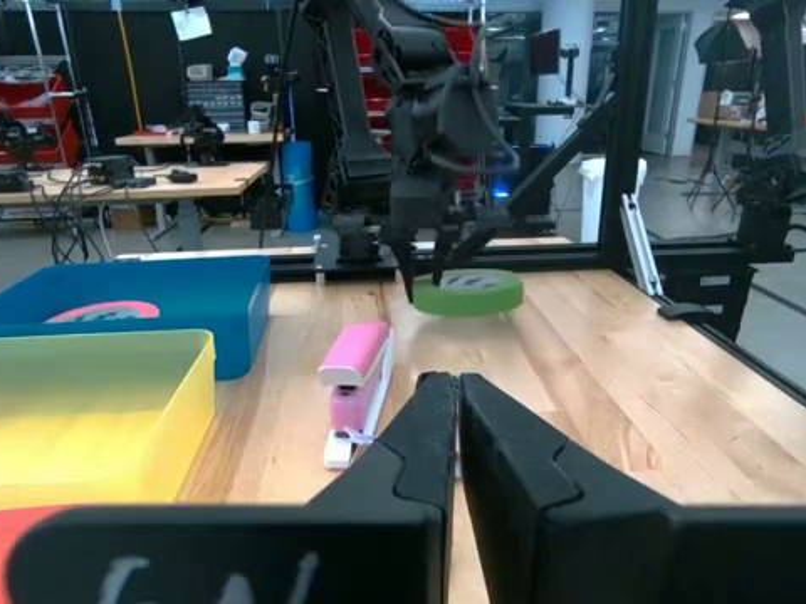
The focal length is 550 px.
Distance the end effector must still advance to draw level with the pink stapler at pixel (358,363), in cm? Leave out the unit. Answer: 21.7
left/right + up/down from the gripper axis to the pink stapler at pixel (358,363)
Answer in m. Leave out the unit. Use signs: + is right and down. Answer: -0.043, 0.097
